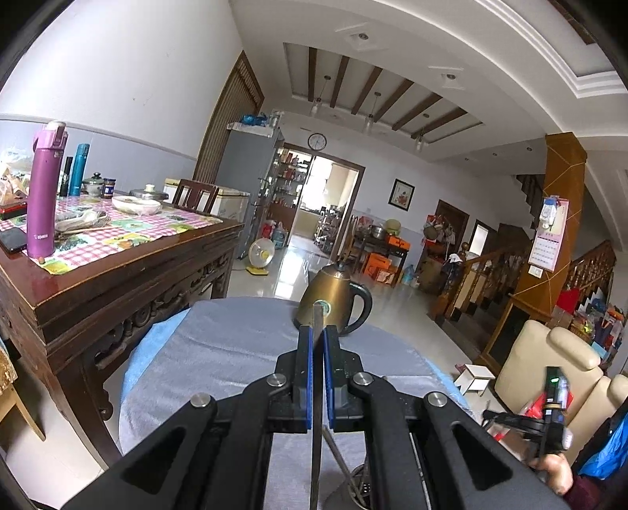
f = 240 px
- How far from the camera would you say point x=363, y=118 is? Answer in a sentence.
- Relative to the camera, point x=363, y=118 sits at a depth of 376.9 centimeters.
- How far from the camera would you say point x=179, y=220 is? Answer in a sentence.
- Relative to the camera, point x=179, y=220 sits at a depth of 74.2 centimeters.
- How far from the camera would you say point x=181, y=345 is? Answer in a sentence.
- Relative to the camera, point x=181, y=345 sits at a depth of 45.5 centimeters.
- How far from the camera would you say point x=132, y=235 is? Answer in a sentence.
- Relative to the camera, point x=132, y=235 sits at a depth of 44.0 centimeters.
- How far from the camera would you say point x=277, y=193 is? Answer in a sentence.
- Relative to the camera, point x=277, y=193 sits at a depth of 476.3 centimeters.
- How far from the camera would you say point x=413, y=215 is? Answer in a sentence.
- Relative to the camera, point x=413, y=215 sits at a depth of 486.5 centimeters.
